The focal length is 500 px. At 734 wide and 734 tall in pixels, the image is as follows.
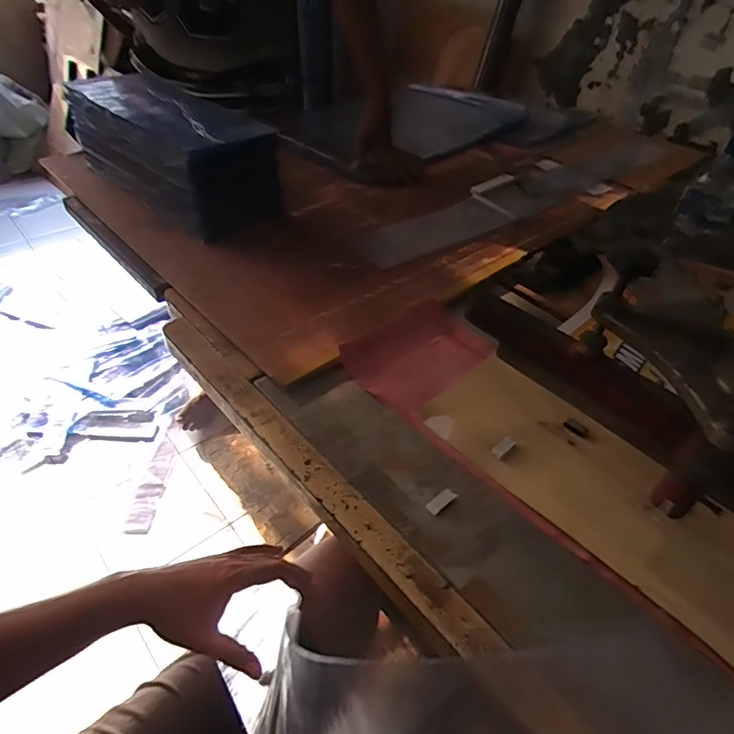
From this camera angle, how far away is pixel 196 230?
77.4cm

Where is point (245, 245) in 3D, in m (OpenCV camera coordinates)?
(-0.184, -0.184, 0.754)

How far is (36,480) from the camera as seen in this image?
1487 mm

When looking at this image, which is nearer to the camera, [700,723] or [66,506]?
[700,723]

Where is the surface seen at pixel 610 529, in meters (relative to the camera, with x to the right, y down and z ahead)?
(0.224, 0.149, 0.460)

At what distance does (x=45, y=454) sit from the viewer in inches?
59.75

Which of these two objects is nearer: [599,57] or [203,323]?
[203,323]

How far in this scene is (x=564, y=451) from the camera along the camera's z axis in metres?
0.527

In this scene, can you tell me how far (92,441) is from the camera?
1.562 meters

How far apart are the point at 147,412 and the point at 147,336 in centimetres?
35.5

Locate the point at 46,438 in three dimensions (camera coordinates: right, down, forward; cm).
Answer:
(-100.1, 22.3, 156.3)

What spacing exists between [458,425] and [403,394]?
75 millimetres

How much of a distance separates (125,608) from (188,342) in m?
0.297

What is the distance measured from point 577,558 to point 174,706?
418mm

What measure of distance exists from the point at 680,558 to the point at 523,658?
0.570 feet

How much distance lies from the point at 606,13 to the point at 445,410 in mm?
1707

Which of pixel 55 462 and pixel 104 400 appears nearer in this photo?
pixel 55 462

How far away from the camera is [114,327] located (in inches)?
76.00

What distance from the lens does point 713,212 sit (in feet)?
2.184

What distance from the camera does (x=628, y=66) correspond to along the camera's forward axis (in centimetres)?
162.5

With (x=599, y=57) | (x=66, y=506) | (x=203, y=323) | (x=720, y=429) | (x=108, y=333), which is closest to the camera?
(x=720, y=429)

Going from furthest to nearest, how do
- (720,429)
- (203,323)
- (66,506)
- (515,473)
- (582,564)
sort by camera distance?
(66,506) → (203,323) → (515,473) → (582,564) → (720,429)

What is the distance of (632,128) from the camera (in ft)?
5.503
